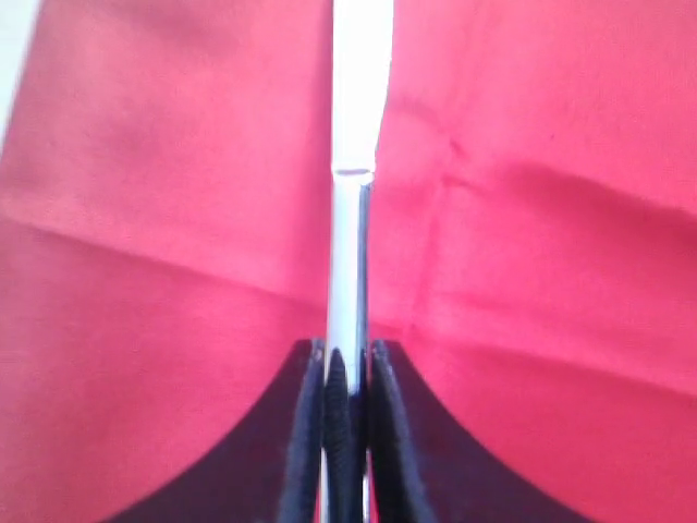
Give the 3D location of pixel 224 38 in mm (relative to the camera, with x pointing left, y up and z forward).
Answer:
(38, 62, 169)

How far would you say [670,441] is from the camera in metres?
0.177

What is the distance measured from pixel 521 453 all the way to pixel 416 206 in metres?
0.086

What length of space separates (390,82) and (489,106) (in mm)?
33

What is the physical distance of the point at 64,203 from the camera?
0.164m

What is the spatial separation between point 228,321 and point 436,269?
6.8 cm

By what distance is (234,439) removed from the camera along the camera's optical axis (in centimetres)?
7.6

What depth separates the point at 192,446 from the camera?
16.6 cm

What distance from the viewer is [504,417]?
0.566 ft

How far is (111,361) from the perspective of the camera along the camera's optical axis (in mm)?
164

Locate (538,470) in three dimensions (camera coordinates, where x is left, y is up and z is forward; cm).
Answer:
(-6.1, -7.4, 17.3)

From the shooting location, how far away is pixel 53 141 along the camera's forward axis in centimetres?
16.4

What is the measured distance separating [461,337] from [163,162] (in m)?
0.108

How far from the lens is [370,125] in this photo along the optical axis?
17.1 cm

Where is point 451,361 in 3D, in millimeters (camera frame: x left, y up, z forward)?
(-33, -40, 171)

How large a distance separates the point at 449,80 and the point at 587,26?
0.050 meters

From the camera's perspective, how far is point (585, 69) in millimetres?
178

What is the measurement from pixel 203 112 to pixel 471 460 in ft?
0.435
